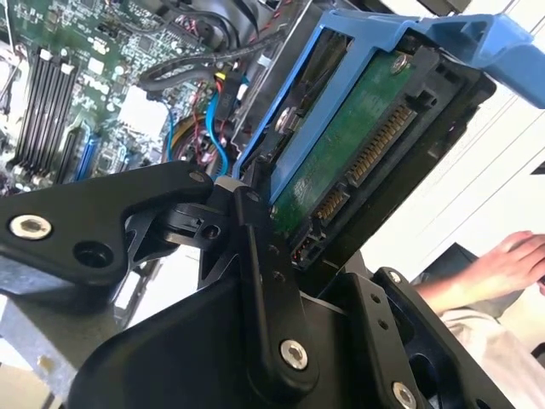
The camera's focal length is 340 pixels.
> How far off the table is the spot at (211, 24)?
0.0 centimeters
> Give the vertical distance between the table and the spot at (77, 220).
30.6 centimeters
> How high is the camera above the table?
36.6 centimeters
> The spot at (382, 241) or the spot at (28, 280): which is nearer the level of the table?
the spot at (382, 241)
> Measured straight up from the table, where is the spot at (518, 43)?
29.0 centimeters
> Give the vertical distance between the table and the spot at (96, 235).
30.9 centimeters
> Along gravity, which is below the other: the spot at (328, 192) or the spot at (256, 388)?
the spot at (328, 192)
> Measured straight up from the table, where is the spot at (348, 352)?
31.5 centimeters
